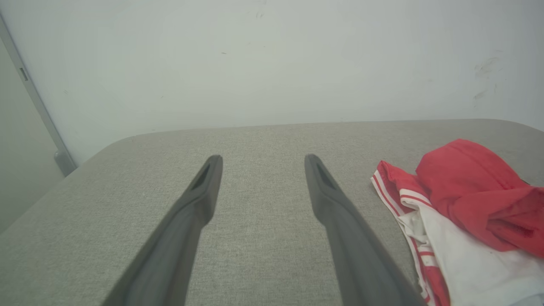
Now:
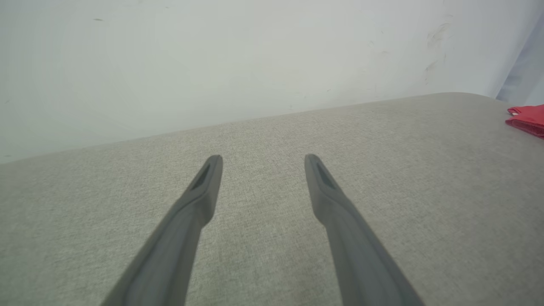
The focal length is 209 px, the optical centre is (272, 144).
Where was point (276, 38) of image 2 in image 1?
[337, 64]
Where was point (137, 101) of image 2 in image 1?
[236, 103]
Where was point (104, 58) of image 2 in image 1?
[223, 75]
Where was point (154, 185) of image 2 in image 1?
[258, 146]
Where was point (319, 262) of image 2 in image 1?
[340, 183]
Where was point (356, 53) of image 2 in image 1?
[403, 77]
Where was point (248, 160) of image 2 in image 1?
[308, 141]
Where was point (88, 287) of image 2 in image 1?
[237, 176]
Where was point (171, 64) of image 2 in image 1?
[262, 80]
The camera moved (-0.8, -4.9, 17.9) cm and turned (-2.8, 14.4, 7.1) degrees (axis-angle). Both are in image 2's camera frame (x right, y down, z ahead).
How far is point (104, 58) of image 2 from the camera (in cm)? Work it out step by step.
In image 1: (223, 75)
Lens distortion: too large to triangulate
Estimated depth ≈ 37.9 cm
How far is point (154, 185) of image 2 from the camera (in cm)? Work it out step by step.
In image 1: (258, 146)
Lens distortion: small
Without the rotation = (258, 146) rotated by (2.8, -14.4, -7.1) degrees = (203, 141)
Shift in x = 203 − 154 = 49 px
Pixels from centre = 203 − 272 = -69 px
Depth = (focal length × move right − pixels from centre × move ahead) / shift = (209 × (-0.8) − (-69) × 17.9) / 49 = (-167.2 − (-1235.1)) / 49 = 1067.9 / 49 = 21.8 cm
